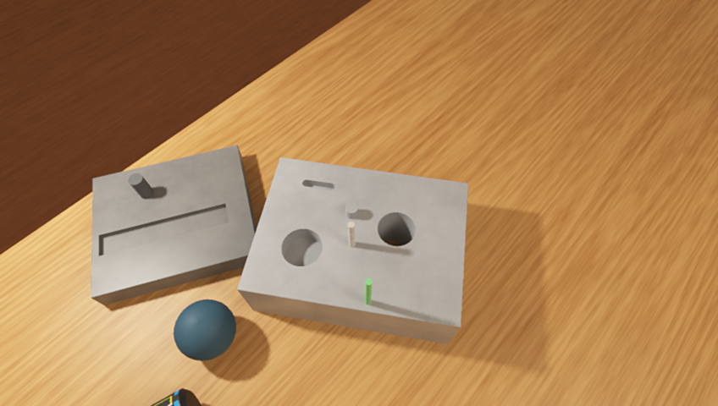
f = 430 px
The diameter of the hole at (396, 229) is 0.038 m.
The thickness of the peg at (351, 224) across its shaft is 0.006 m.
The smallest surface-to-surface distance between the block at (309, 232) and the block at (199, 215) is 0.005 m.
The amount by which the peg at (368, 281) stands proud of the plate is 0.052 m.
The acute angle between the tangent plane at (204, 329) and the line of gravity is 68 deg.
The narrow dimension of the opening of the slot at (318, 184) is 0.008 m.
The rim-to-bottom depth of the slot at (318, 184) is 0.010 m.
